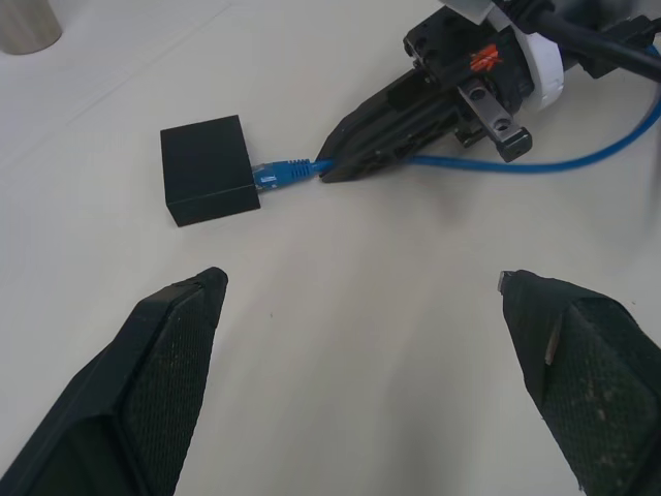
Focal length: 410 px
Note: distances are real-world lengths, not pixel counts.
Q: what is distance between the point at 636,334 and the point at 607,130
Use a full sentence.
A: The Euclidean distance from the point at 636,334 to the point at 607,130 measures 22.0 cm.
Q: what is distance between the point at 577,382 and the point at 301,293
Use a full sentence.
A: The Euclidean distance from the point at 577,382 to the point at 301,293 measures 13.1 cm.
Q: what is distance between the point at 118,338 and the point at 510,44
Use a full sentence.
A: The Euclidean distance from the point at 118,338 to the point at 510,44 measures 18.2 cm.
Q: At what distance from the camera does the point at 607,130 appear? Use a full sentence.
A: The range from the camera to the point at 607,130 is 23.5 cm.
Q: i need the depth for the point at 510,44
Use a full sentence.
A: The distance from the camera to the point at 510,44 is 17.0 cm.
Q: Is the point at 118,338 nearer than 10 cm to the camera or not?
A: yes
